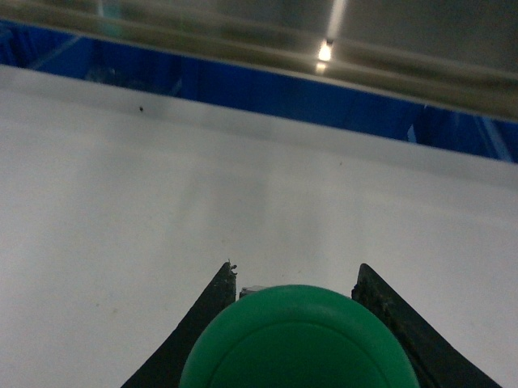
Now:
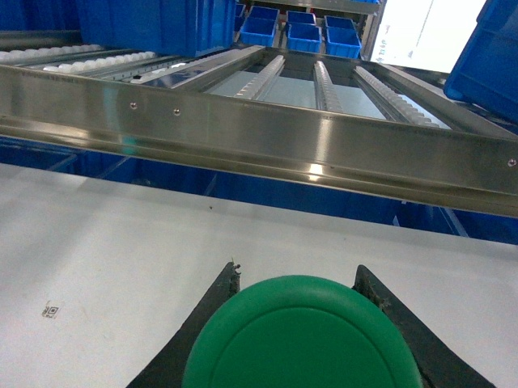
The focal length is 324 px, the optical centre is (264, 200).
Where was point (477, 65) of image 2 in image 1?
out of view
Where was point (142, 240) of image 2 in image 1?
[26, 160]
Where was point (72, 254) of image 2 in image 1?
out of view
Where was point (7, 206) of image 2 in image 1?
out of view
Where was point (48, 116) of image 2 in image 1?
out of view
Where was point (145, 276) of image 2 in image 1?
[20, 220]
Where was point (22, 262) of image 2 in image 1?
out of view
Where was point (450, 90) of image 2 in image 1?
out of view
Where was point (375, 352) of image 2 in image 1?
on the gripper
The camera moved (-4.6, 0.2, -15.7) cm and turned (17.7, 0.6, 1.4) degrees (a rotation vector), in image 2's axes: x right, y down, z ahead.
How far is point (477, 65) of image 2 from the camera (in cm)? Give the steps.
Same point in image 1: out of view, so can't triangulate
Estimated depth ≈ 52.8 cm
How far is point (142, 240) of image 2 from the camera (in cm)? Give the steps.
Same point in image 1: (26, 160)
Lens distortion: small
With the camera's turn undone = (26, 160) rotated by (-17.7, -0.6, -1.4) degrees = (18, 267)
Parallax in x = 18 − 142 = -124 px
Pixels from centre = 18 − 264 = -246 px
Depth = (focal length × move right − pixels from centre × move ahead) ÷ parallax = (324 × (-4.6) − (-246) × (-15.7)) ÷ (-124) = (-1490.4 − 3862.2) ÷ (-124) = -5352.6 ÷ (-124) = 43.2 cm
